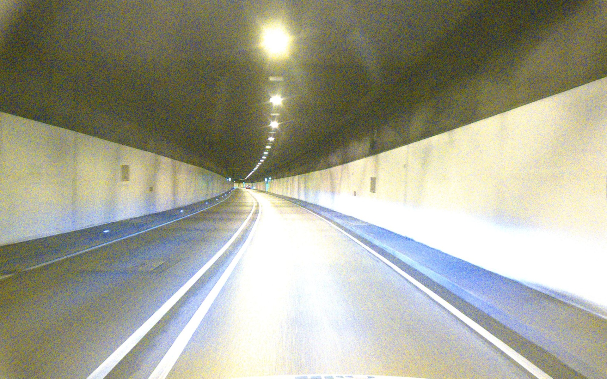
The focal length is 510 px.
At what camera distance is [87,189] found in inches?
610

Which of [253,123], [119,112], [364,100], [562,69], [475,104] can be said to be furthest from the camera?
[253,123]

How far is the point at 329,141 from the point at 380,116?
51.3 ft

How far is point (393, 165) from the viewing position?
16.9m

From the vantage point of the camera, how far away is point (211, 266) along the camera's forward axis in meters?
9.50

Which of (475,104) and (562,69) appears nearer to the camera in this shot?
(562,69)

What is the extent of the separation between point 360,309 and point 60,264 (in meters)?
6.01

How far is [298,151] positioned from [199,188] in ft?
43.6

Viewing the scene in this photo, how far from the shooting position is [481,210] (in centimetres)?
937

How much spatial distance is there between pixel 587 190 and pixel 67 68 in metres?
12.7

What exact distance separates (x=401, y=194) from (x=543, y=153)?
8526mm

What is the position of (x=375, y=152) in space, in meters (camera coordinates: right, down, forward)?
(2.66, -1.30, 20.34)

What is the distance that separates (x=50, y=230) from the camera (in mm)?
13059

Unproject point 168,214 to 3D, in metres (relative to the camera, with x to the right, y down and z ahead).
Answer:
(-6.30, 1.22, 23.04)

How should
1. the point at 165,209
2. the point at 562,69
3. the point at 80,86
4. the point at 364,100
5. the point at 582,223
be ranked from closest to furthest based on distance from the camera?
the point at 582,223, the point at 562,69, the point at 80,86, the point at 364,100, the point at 165,209

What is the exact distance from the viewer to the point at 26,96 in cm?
1155

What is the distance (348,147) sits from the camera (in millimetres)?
27126

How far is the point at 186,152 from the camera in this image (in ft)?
109

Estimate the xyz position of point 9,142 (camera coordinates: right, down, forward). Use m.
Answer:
(-6.43, -0.91, 11.00)

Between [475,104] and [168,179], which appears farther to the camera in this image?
[168,179]

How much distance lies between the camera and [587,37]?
20.7 ft

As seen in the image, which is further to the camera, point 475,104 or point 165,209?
point 165,209

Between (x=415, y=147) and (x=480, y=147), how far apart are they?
4.78 metres
